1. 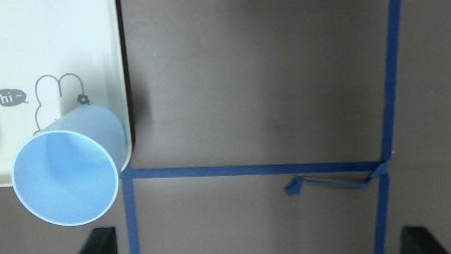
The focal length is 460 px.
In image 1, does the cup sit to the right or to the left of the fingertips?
left
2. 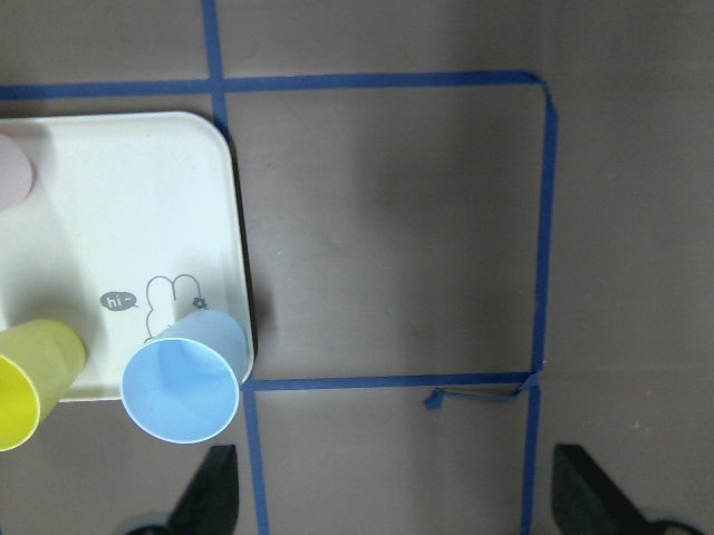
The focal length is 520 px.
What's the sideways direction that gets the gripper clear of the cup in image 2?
right
